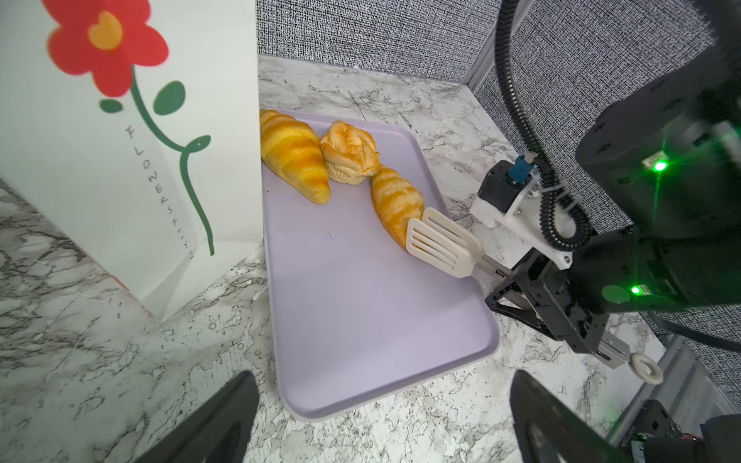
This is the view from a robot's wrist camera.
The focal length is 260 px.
Query: Give the two-axis move, ignoring depth, that centers the gripper on the paper bag at pixel (129, 127). A rough figure will do. Don't use digits.
Result: left: four inches / up: three inches
Query: How far is the lilac cutting board at pixel (376, 322) from my fingertips? A rough figure will do. Don't use digits.
Result: eight inches
Query: Give the end-effector-frame move to the croissant at pixel (291, 156), all three parts. A rough figure will do. Don't use digits.
Result: left: four inches / up: one inch / forward: ten inches
Query: Determine if the end effector, advanced 4.3 inches along its pointing direction, would still be short of the paper bag at pixel (129, 127).
Result: no
